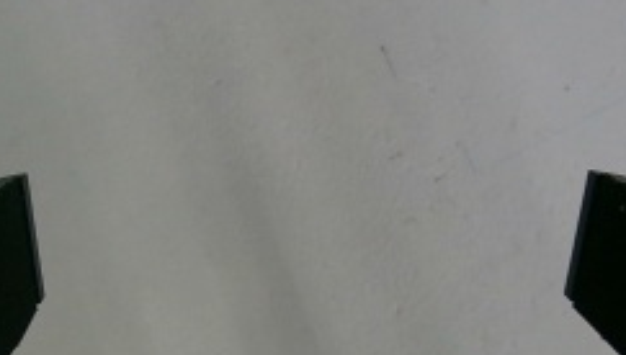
What distance separates the spot at pixel (511, 37) from the camera, in mm? -> 246 mm.
distance camera the spot at pixel (550, 348)
Report lengths in mm. -> 246 mm.
Where along the depth axis is the spot at pixel (179, 106), counting from the camera, in mm? -> 220 mm.
Along the viewing direction, how far away is the spot at pixel (284, 145), in mm? -> 227 mm.
depth from camera for the spot at pixel (593, 168)
Report lengths in mm. -> 252 mm.
Distance of the spot at pixel (385, 147) from the lens, in mm? -> 235 mm.
camera to the spot at pixel (519, 129) distance pls
Report lengths in mm. -> 246 mm.
